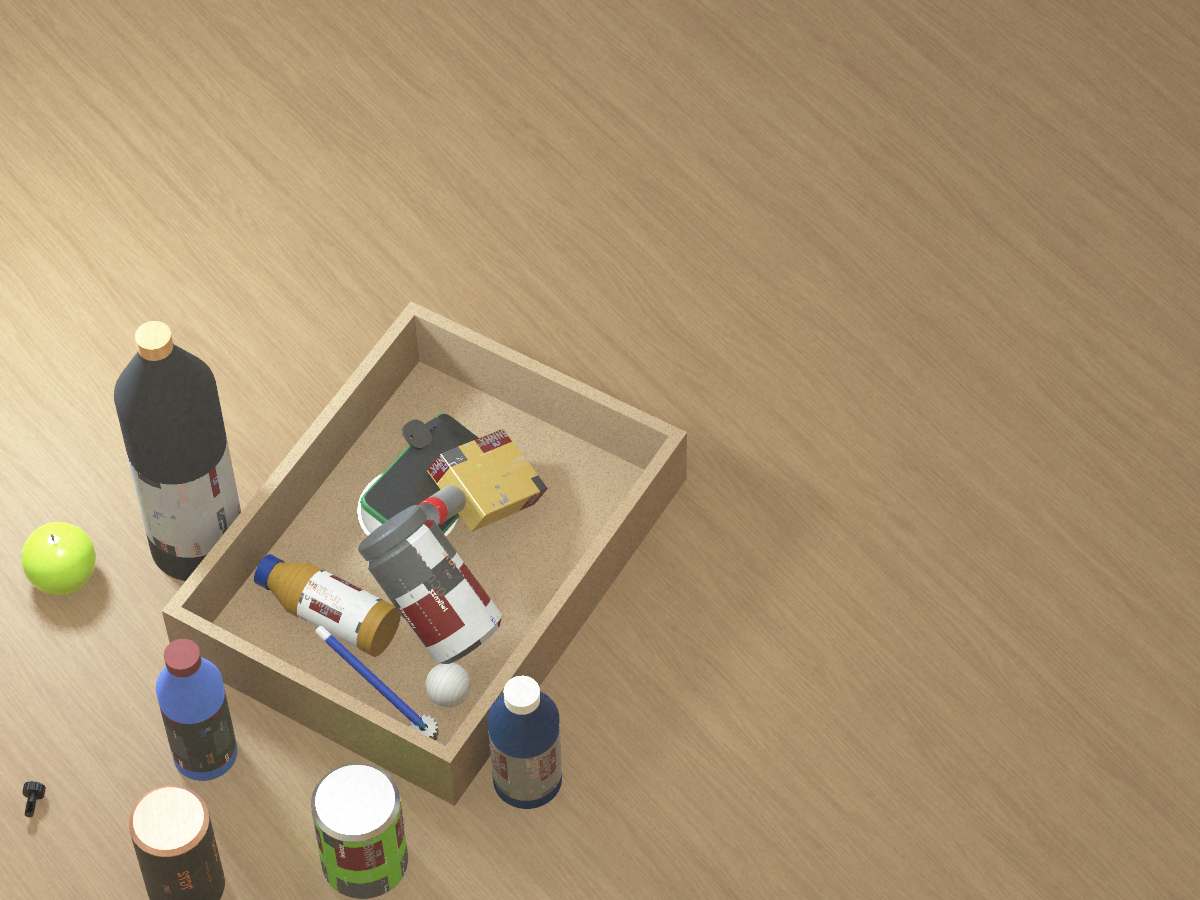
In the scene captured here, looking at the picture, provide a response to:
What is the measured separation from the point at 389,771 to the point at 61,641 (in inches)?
12.99

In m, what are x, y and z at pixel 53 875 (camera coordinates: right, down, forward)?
(-0.467, 0.364, 2.620)

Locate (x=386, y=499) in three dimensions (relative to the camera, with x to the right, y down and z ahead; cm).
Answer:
(-19.1, 4.4, 274.8)

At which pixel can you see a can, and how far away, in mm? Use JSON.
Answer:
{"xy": [176, 845], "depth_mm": 2498}

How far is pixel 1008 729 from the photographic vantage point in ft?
8.826

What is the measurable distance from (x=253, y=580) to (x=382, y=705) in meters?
0.181

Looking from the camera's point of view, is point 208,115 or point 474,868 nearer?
point 474,868

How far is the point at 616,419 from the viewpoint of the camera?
2.815m

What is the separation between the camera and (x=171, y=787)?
8.297ft

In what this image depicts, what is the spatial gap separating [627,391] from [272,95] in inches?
20.65

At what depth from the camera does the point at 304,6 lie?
10.520ft

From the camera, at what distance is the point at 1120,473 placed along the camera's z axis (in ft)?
9.341

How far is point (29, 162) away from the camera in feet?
10.127

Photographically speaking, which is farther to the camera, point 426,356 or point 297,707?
point 426,356

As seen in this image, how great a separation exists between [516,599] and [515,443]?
0.174m

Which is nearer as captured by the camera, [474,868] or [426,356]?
[474,868]

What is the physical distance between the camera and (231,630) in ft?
9.046

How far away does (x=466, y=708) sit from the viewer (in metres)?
2.707

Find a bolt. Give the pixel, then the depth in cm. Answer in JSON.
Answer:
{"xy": [32, 795], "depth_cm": 265.0}
